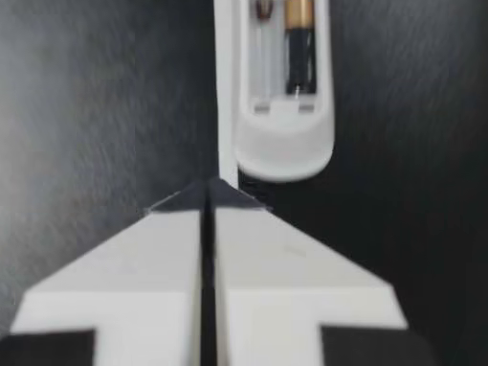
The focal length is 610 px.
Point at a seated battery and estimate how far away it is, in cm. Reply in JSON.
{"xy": [299, 45], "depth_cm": 27.6}
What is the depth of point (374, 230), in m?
0.288
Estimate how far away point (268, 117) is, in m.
0.274
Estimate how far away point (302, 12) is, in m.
0.277
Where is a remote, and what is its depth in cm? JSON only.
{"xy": [280, 150], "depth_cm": 27.8}
